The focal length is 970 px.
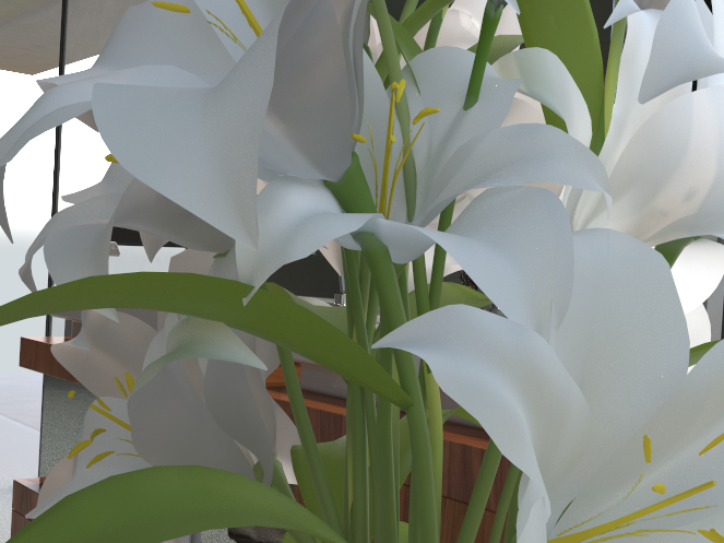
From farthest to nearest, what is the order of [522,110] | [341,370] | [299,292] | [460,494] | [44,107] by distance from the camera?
[299,292] > [460,494] > [522,110] > [341,370] > [44,107]

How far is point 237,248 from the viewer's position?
0.33m

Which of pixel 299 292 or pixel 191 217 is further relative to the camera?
pixel 299 292

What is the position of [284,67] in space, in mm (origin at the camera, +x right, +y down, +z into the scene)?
(-24, -62, 298)

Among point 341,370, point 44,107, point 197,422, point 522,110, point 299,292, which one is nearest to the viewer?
point 44,107

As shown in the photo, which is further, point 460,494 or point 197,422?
point 460,494

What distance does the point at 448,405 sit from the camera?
1.55 m

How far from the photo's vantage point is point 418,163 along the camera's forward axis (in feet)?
1.35

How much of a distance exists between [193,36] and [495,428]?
0.68 ft

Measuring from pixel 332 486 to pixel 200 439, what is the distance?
0.51 ft

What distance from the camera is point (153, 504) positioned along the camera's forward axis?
0.33 m

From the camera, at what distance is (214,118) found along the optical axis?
25cm

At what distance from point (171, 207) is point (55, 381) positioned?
2372 millimetres

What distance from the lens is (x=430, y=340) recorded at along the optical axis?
0.99 ft

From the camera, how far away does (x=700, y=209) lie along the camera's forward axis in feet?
1.32

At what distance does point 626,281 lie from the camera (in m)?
0.36

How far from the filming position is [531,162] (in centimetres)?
37

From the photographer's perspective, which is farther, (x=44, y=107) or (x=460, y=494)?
(x=460, y=494)

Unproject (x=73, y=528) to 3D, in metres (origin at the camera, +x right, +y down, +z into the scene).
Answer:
(-0.09, 0.08, 0.32)

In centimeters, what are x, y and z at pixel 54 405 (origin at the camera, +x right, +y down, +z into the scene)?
(-84, 37, 265)

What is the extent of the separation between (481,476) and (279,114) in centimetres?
19

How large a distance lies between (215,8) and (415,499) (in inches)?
8.8

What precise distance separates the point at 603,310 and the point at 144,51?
0.69ft
